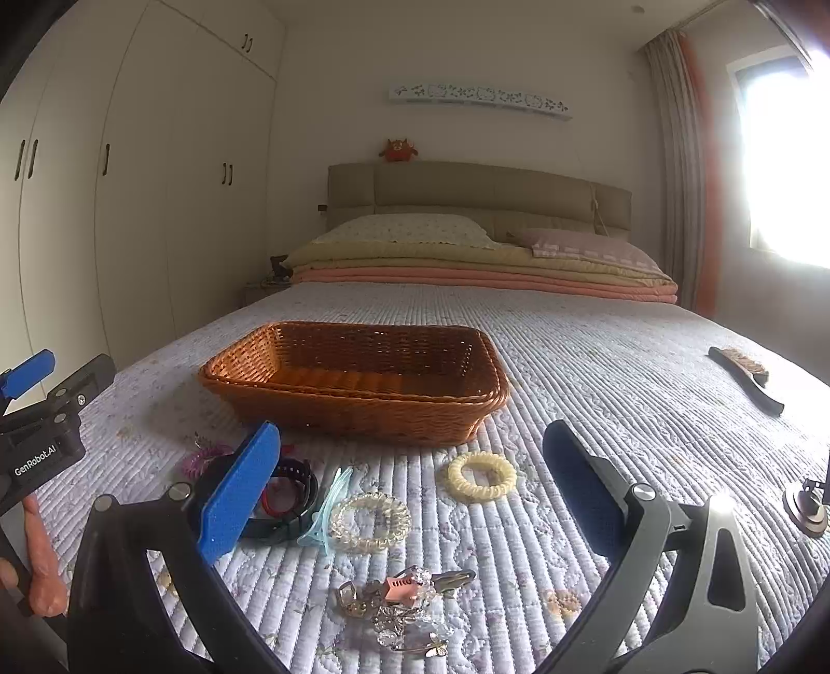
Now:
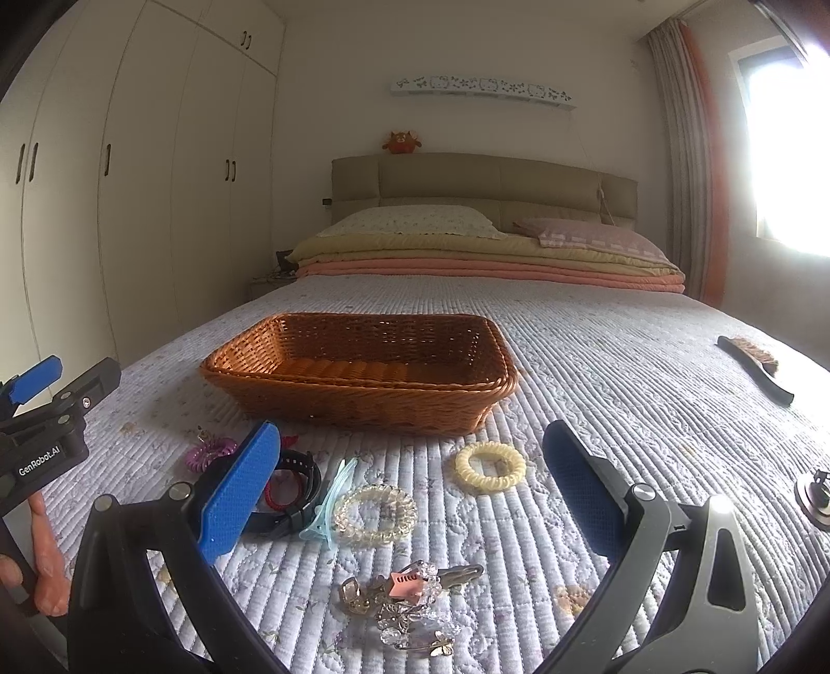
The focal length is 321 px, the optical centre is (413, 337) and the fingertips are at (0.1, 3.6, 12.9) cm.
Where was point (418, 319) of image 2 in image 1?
[412, 330]
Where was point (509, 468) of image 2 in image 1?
[500, 477]
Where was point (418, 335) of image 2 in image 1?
[412, 346]
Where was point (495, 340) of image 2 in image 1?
[487, 352]
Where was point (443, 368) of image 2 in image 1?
[436, 380]
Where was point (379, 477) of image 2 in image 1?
[374, 485]
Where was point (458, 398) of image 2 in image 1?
[451, 410]
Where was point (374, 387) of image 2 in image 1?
[369, 398]
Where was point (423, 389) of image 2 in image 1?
[417, 400]
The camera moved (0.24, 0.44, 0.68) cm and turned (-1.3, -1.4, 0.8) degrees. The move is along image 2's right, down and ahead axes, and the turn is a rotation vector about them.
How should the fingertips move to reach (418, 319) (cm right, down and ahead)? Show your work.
Same point in image 1: (412, 330)
Lens distortion: small
Without the rotation = (412, 330) rotated by (1.3, 1.4, -0.8) degrees = (420, 323)
Shift in y = 323 − 319 = 4 px, too small to triangulate
Depth by eye ≈ 38.8 cm
Right of the camera = (x − centre x) × depth / focal length = (418 − 413) × 38.8 / 321 = 0.6 cm
Down from the camera = (y − centre y) × depth / focal length = (319 − 337) × 38.8 / 321 = -2.2 cm
From the fingertips = (right, down, depth) − fingertips = (0.6, -2.2, 38.8) − (0.1, 3.6, 12.9) = (0.5, -5.8, 25.9) cm
Would the fingertips close on that exact spot? no
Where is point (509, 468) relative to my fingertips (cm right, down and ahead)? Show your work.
Same point in image 1: (500, 477)
Lens distortion: small
Without the rotation = (500, 477) rotated by (1.3, 1.4, -0.8) degrees = (509, 468)
Shift in x = 509 − 509 = 0 px, too small to triangulate
Depth by eye ≈ 22.7 cm
Right of the camera ≈ 7.5 cm
Down from the camera ≈ 10.2 cm
From the fingertips = (right, down, depth) − fingertips = (7.5, 10.2, 22.7) − (0.1, 3.6, 12.9) = (7.4, 6.6, 9.8) cm
Would the fingertips close on that exact spot? no
